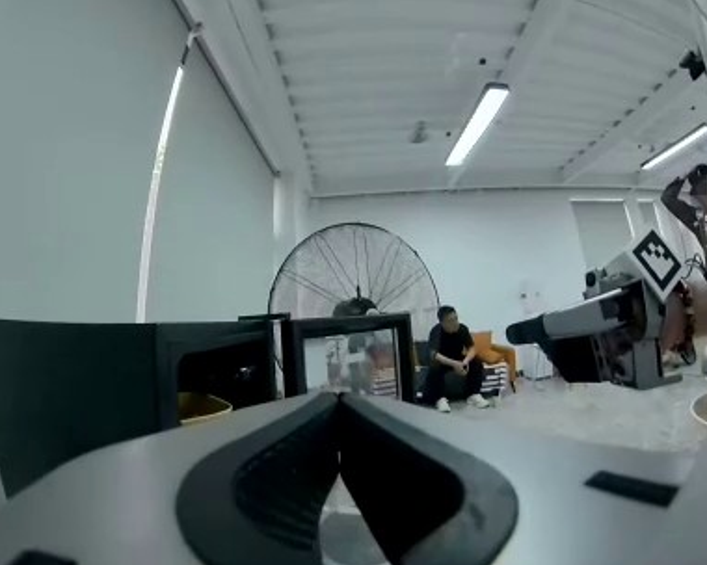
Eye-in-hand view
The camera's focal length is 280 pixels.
Question: How much is the distance from the surface at (92, 190) to the surface at (497, 201)? Give it in cm. Just the number.
Answer: 439

Question: Depth to the surface at (382, 298), please. Give it in cm. Just the number.
Answer: 121

Question: Is the surface at (265, 283) in excess of 170 cm from the lens?
Answer: yep

